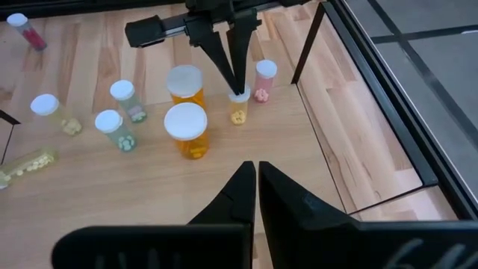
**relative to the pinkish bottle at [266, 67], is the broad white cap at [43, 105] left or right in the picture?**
left

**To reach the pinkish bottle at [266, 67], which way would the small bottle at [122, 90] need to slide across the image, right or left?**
right

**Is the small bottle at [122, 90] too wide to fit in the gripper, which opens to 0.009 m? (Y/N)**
Y

